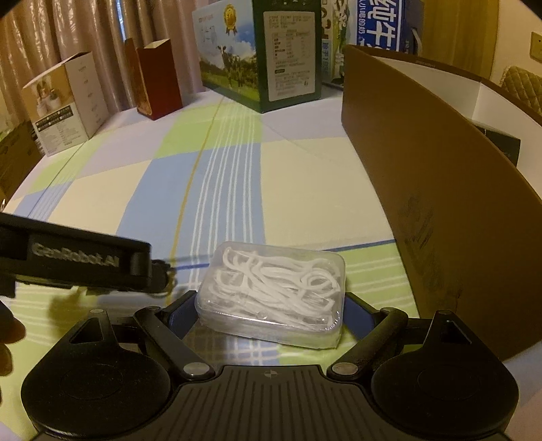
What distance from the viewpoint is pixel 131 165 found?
0.967 ft

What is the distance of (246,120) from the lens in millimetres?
353

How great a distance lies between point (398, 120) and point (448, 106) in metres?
0.066

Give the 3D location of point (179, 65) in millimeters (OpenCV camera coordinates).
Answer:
(-462, -858, 1019)

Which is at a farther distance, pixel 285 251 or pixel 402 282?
pixel 402 282

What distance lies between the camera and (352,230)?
201 millimetres

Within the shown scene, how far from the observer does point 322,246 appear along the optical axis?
0.631 ft

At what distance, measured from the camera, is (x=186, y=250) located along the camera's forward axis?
197 millimetres

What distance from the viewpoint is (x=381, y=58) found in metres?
0.246

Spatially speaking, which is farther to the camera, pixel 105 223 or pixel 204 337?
pixel 105 223

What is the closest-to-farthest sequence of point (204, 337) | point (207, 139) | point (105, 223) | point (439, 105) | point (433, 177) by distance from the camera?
point (439, 105), point (433, 177), point (204, 337), point (105, 223), point (207, 139)

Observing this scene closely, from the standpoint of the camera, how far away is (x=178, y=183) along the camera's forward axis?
0.257 m

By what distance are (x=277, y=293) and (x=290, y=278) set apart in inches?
0.43

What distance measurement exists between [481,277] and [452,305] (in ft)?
0.098

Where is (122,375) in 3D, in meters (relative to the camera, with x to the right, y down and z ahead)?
(-0.036, 0.035, 0.047)

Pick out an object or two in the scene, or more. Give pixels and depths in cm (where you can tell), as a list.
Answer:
- clear floss box (273, 293)
- brown carton (440, 204): 11.9 cm
- checked tabletop (305, 190): 23.6 cm

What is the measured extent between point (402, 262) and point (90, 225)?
0.992ft

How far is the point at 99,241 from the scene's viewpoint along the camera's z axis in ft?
0.276
